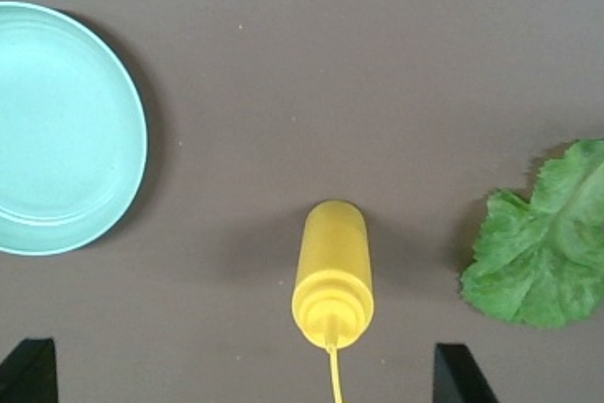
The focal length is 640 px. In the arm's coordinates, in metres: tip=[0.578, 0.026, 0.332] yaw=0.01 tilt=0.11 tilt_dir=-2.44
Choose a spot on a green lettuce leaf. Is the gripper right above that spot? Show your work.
Green lettuce leaf: pixel (545, 257)
Spot straight below the gripper: (312, 120)
Offset right in the picture: about 0.177 m
Offset up in the picture: about -0.103 m
Picture right, in the arm's axes = (cos(yaw), sin(yaw)) = (cos(0.01), sin(0.01)) = (1.000, 0.010)
Picture up, in the arm's axes = (-sin(yaw), cos(yaw)) = (-0.010, 1.000)
Move = offset right * picture right + offset up * picture up = 0.177 * (1.000, 0.010) + (-0.103) * (-0.010, 1.000) = (0.178, -0.101) m
New position = tip + move = (0.578, 0.026) + (0.178, -0.101) = (0.756, -0.075) m
Length of the move = sqrt(0.178^2 + (-0.101)^2) = 0.205 m
Lined up (within 0.02 m)? 0.205 >= 0.02, so no
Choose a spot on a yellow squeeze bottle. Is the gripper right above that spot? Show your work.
Yellow squeeze bottle: pixel (334, 282)
Spot straight below the gripper: (312, 120)
Offset right in the picture: about 0.019 m
Offset up in the picture: about -0.062 m
Picture right, in the arm's axes = (cos(yaw), sin(yaw)) = (cos(0.01), sin(0.01)) = (1.000, 0.010)
Picture up, in the arm's axes = (-sin(yaw), cos(yaw)) = (-0.010, 1.000)
Move = offset right * picture right + offset up * picture up = 0.019 * (1.000, 0.010) + (-0.062) * (-0.010, 1.000) = (0.020, -0.062) m
New position = tip + move = (0.578, 0.026) + (0.020, -0.062) = (0.598, -0.036) m
Length of the move = sqrt(0.020^2 + (-0.062)^2) = 0.065 m
Lined up (within 0.02 m)? 0.065 >= 0.02, so no
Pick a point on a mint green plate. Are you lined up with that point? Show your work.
Mint green plate: pixel (17, 111)
Spot straight below the gripper: (312, 120)
Offset right in the picture: about -0.231 m
Offset up in the picture: about 0.005 m
Picture right, in the arm's axes = (cos(yaw), sin(yaw)) = (cos(0.01), sin(0.01)) = (1.000, 0.010)
Picture up, in the arm's axes = (-sin(yaw), cos(yaw)) = (-0.010, 1.000)
Move = offset right * picture right + offset up * picture up = -0.231 * (1.000, 0.010) + 0.005 * (-0.010, 1.000) = (-0.231, 0.003) m
New position = tip + move = (0.578, 0.026) + (-0.231, 0.003) = (0.347, 0.029) m
Length of the move = sqrt((-0.231)^2 + 0.003^2) = 0.231 m
Lined up (within 0.02 m)? 0.231 >= 0.02, so no
